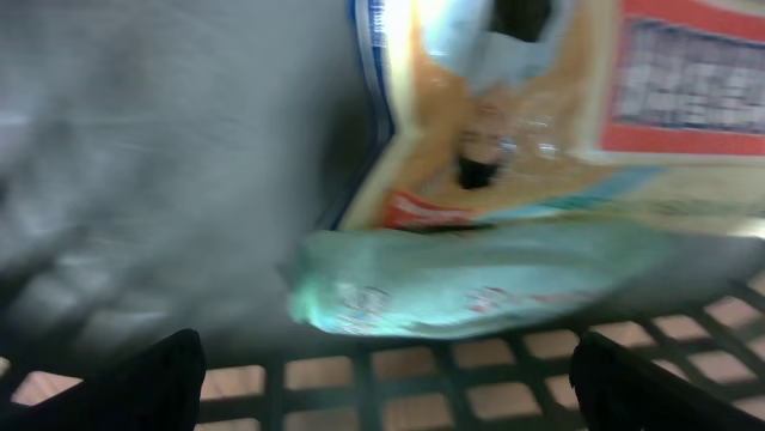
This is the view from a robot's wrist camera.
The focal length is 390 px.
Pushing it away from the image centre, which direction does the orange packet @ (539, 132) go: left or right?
right
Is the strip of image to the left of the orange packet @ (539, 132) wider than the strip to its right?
yes
